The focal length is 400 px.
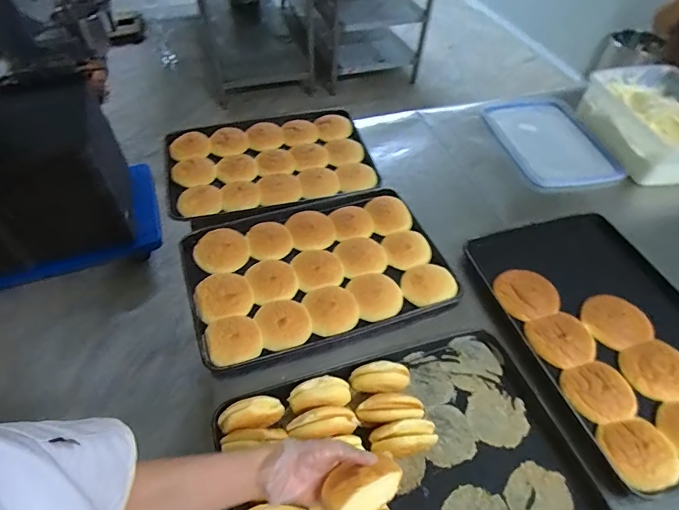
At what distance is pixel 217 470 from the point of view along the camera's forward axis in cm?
45.6

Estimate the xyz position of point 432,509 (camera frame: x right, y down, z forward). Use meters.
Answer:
(0.152, 0.421, 0.656)

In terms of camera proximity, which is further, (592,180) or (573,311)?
(592,180)

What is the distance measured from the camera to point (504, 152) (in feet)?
4.163

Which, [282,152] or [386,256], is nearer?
[386,256]

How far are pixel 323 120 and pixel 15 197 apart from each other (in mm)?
1185

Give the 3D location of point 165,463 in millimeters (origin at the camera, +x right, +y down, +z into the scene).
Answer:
(-199, 237, 435)

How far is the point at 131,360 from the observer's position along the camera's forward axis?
154.5 centimetres

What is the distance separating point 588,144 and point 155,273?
1667 millimetres

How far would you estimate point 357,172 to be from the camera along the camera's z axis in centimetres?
119.7

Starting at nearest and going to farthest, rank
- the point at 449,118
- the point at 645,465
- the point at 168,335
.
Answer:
the point at 645,465
the point at 449,118
the point at 168,335

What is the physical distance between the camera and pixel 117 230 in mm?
1600

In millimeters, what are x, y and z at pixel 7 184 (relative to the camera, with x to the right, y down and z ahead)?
(-1208, -257, 1410)

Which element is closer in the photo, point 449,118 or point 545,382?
point 545,382

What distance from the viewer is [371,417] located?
71.2cm

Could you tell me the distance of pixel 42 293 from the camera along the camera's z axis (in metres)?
1.688

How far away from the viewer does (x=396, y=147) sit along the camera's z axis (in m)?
1.258

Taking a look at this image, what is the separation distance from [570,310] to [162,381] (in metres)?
1.365

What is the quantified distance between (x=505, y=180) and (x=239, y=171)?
29.29 inches

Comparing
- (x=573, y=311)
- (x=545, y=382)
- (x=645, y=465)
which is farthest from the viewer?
(x=573, y=311)

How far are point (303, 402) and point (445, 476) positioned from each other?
27.4 centimetres

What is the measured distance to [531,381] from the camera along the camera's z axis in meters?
0.802

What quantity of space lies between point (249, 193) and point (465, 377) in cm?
70.3
